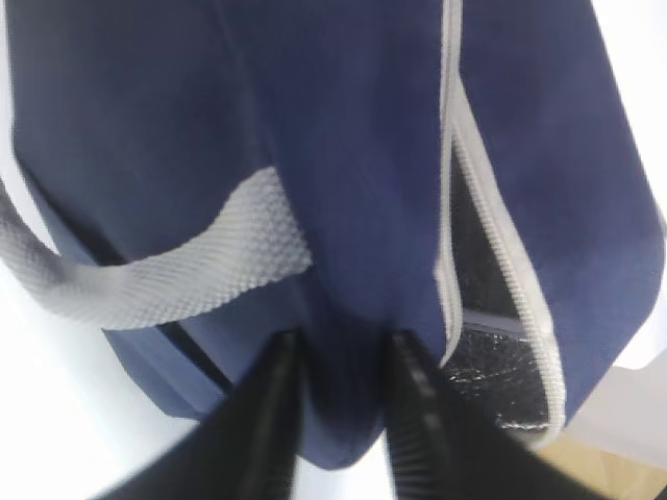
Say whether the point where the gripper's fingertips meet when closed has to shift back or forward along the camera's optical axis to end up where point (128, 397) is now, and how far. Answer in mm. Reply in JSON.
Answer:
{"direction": "forward", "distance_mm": 164}

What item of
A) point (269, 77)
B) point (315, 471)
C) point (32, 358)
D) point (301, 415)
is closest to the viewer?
point (269, 77)

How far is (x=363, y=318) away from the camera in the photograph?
10.8 centimetres

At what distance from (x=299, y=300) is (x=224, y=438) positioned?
0.115 ft

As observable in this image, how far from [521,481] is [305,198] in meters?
0.06

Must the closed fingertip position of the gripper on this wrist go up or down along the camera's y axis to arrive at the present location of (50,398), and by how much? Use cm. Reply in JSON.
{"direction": "down", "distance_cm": 5.0}

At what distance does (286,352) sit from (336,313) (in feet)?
0.04

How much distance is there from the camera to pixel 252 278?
0.10 m

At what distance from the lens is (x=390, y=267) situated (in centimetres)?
10.9

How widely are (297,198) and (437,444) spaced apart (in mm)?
50

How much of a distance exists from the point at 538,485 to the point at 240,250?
6.6 centimetres

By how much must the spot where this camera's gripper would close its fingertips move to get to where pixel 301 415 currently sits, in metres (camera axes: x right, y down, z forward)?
(-0.010, 0.006, -0.002)

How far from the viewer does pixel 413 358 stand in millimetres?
100

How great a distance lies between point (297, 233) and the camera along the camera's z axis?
10.1cm

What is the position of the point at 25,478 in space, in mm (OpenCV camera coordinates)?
(-155, 123, 259)

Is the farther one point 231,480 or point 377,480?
point 377,480

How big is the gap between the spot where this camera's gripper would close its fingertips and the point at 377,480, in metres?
0.27

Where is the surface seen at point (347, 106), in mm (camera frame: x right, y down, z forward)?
(3, -24, 99)

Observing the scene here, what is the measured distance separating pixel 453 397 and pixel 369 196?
41 millimetres

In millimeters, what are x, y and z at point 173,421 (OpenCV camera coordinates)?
(-91, 107, 293)

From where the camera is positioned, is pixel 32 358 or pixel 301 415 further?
pixel 32 358

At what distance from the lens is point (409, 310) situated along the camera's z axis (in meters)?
0.11

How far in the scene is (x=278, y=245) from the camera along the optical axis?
4.00 inches

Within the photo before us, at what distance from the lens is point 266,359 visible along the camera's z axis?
10.0 centimetres

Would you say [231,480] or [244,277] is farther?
[244,277]

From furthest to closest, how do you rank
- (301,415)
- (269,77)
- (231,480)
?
(301,415)
(269,77)
(231,480)

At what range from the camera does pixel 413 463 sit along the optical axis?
0.287ft
